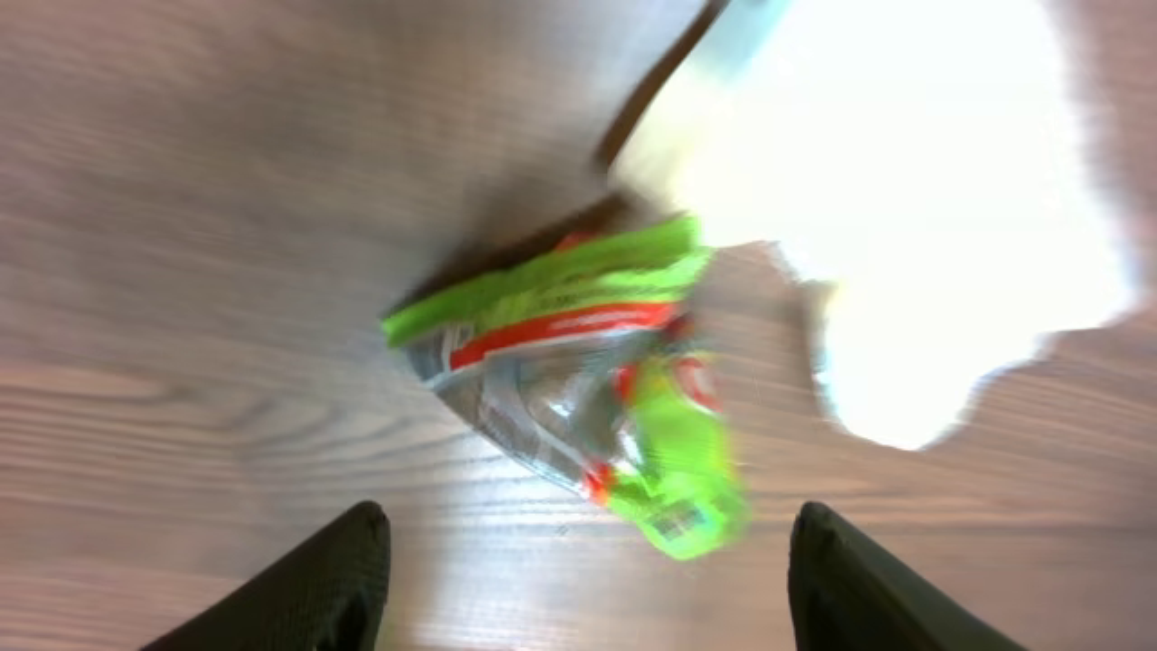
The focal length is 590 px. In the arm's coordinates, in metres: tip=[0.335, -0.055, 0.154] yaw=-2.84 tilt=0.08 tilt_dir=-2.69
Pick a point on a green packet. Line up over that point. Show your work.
Green packet: at (525, 342)
Where the gripper would land: (554, 276)
Error right in the image ≈ -0.010 m
Error up in the image ≈ -0.023 m
Image right, in the arm's axes = (cos(yaw), sin(yaw)) = (cos(-2.84), sin(-2.84)) = (-0.955, -0.297)
Image up, in the arm's axes = (-sin(yaw), cos(yaw)) = (0.297, -0.955)
Move = error right × image right + error up × image up = -0.010 × (-0.955, -0.297) + (-0.023) × (0.297, -0.955) = (0.003, 0.025) m
Target = tip + move = (0.335, -0.055) + (0.003, 0.025) = (0.338, -0.030) m
Distance to move = √(0.003² + 0.025²) = 0.025 m
Lined up before moving (within 0.02 m)? 0.025 ≥ 0.02, so no
